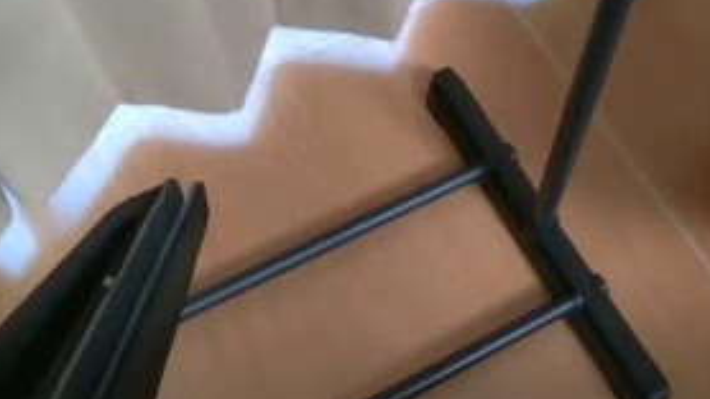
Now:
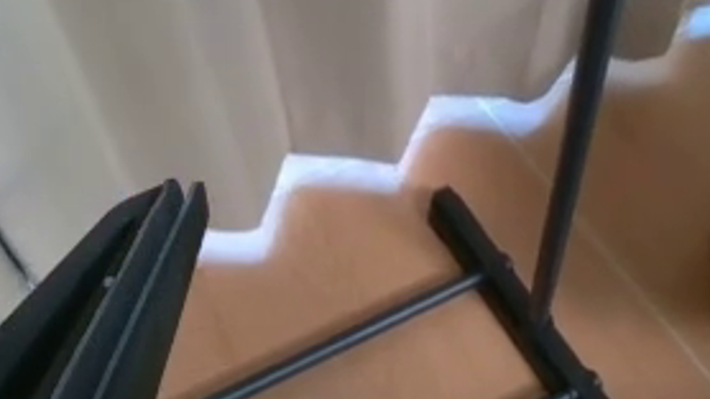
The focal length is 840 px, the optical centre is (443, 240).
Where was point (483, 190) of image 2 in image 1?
[486, 68]
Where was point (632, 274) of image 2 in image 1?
[644, 169]
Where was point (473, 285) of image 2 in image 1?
[475, 178]
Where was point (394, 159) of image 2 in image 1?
[391, 35]
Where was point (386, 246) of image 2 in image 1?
[381, 131]
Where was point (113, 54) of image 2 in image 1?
out of view
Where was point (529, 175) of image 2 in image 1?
[535, 50]
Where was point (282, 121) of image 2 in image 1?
out of view
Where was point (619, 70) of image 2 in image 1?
out of view
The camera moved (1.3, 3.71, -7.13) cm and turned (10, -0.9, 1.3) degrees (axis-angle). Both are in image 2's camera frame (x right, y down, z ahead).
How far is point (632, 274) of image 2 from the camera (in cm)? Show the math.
In image 1: (644, 169)
Lens distortion: small
Without the rotation = (644, 169) rotated by (-10, 0.9, -1.3) degrees = (658, 311)
Shift in y = 311 - 274 = 37 px
Pixels from centre = 311 - 240 = 71 px
Depth = (focal length · move down - pixels from centre · move ahead) / shift = (840 · 3.71 - 71 · (-7.13)) / 37 = (3116.4 - (-506.23)) / 37 = 3622.63 / 37 = 97.9 cm
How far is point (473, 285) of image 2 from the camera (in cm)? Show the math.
In image 1: (475, 178)
Lens distortion: small
Without the rotation = (475, 178) rotated by (-10, 0.9, -1.3) degrees = (489, 324)
Shift in y = 324 - 285 = 39 px
Pixels from centre = 324 - 240 = 84 px
Depth = (focal length · move down - pixels from centre · move ahead) / shift = (840 · 3.71 - 84 · (-7.13)) / 39 = (3116.4 - (-598.92)) / 39 = 3715.32 / 39 = 95.3 cm
